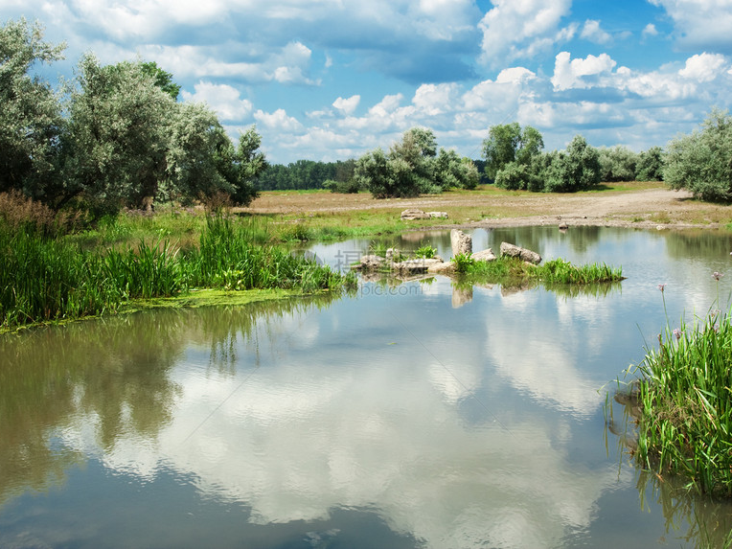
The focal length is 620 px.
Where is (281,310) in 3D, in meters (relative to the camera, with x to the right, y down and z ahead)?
(-1.66, 0.71, 12.14)

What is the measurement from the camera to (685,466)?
16.3 ft

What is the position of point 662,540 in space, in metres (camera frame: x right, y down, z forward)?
(2.03, 1.83, 4.32)

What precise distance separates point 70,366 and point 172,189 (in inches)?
944

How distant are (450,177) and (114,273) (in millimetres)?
52047

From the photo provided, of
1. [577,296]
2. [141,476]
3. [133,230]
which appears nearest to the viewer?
[141,476]

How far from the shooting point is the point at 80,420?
6.54 meters

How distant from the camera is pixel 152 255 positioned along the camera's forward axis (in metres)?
12.7

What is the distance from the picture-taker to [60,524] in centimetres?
457

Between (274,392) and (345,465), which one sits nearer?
(345,465)

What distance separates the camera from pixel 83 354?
900 cm

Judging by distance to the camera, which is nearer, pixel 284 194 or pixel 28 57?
pixel 28 57

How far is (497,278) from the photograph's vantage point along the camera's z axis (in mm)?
15313

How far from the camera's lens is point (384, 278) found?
15914mm

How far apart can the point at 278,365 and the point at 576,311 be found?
19.2 ft

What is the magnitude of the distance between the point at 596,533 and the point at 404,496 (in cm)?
140

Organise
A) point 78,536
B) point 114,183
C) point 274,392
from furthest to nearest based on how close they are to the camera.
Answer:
point 114,183
point 274,392
point 78,536

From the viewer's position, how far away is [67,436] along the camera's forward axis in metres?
6.11

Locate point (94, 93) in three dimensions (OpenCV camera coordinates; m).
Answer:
(-10.38, -6.92, 23.59)

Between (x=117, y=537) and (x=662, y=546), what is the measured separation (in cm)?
377

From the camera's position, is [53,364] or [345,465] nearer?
[345,465]

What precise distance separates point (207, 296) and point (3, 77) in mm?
13711

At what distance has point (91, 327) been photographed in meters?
10.5
